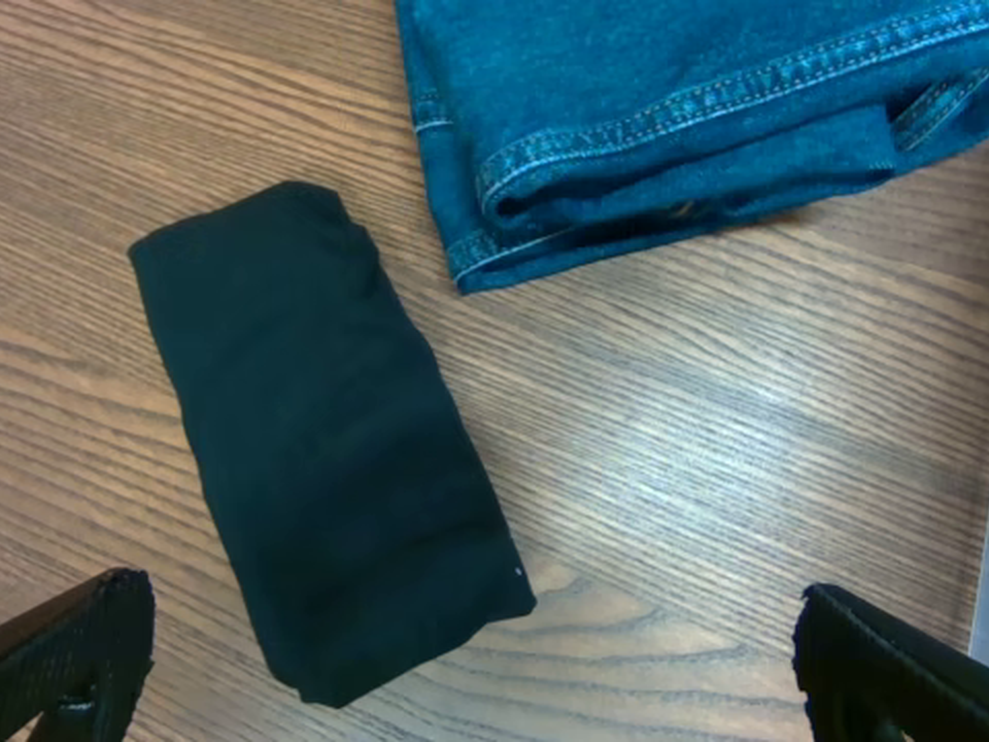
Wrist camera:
Q: how far are the fingertips from the blue cloth at 631,122? Use centimeters. Tell me briefly.
17.2 centimeters from the fingertips.

Q: how far are the fingertips from the black cloth at 349,491? Use centimeters. Tell me briefly.
15.1 centimeters from the fingertips.

